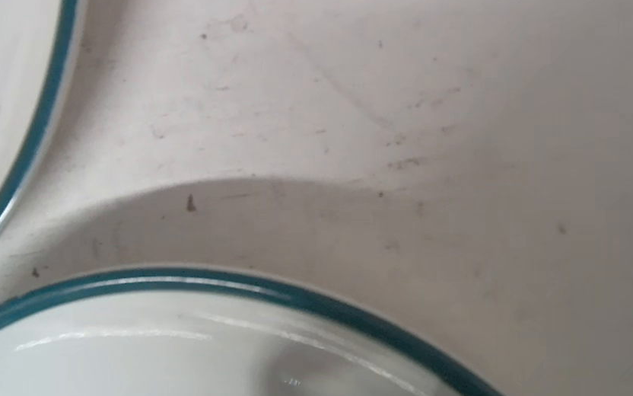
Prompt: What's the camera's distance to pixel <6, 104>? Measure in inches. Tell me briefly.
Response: The distance between the lens and pixel <6, 104> is 4.0 in.

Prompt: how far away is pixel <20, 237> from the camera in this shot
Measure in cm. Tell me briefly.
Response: Pixel <20, 237> is at a depth of 11.9 cm.

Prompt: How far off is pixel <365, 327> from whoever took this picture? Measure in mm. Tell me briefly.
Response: From the viewpoint of this photo, pixel <365, 327> is 102 mm away.

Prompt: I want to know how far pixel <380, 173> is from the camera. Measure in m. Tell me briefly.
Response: Measured from the camera, pixel <380, 173> is 0.100 m away.

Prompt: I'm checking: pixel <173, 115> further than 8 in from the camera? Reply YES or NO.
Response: NO

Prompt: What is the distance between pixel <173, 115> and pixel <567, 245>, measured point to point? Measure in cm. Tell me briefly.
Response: The actual distance between pixel <173, 115> and pixel <567, 245> is close to 8.1 cm.

